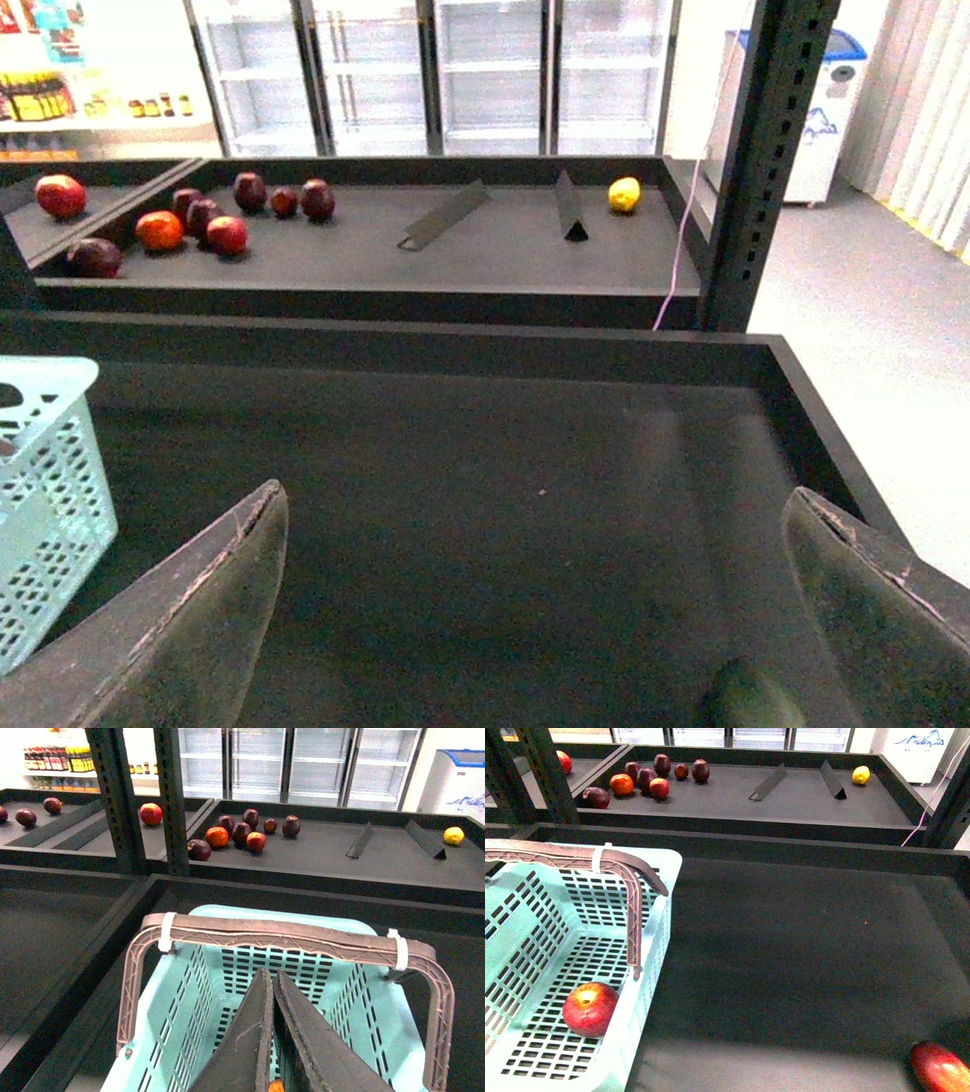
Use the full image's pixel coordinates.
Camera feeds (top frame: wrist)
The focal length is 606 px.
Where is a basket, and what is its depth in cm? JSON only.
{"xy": [48, 501], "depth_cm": 50.2}
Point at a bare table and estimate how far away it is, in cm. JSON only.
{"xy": [454, 486], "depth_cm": 66.6}
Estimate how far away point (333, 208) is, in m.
1.353
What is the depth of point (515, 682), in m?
0.477
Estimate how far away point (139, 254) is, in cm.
123.0
